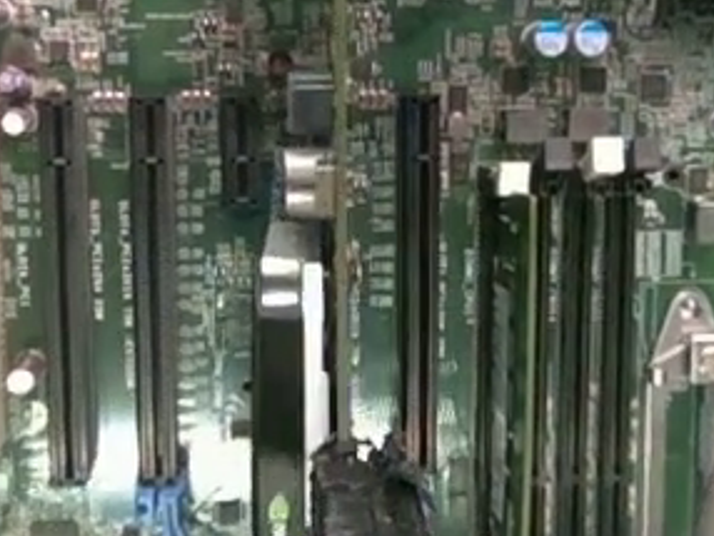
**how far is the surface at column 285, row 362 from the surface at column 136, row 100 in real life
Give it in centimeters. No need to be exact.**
8 cm.

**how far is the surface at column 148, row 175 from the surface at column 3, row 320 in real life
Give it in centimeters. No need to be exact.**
5 cm.

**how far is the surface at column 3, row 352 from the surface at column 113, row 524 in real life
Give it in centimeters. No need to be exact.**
5 cm.

